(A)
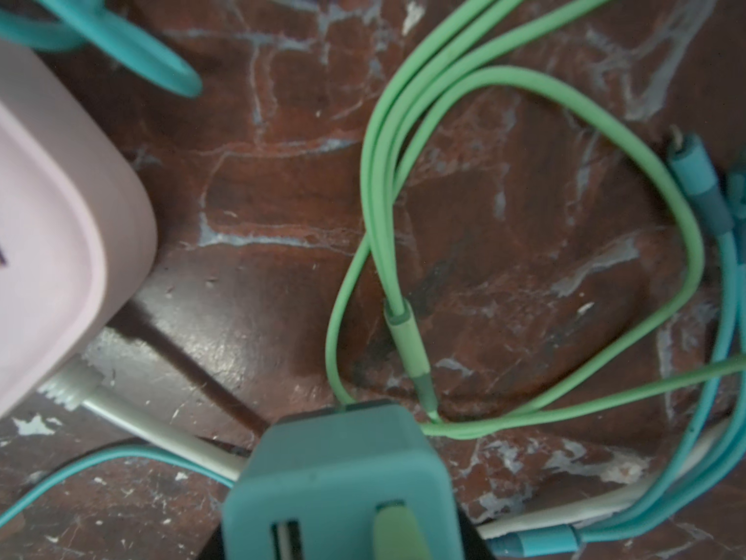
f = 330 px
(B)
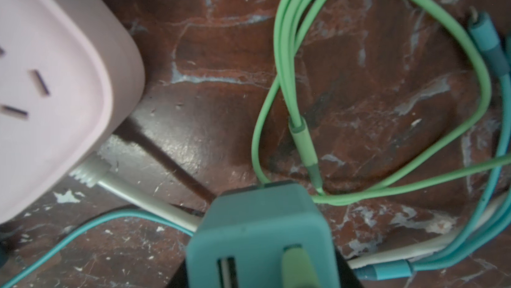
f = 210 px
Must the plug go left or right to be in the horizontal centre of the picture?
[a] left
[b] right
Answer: [a]
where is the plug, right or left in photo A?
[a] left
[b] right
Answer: [b]
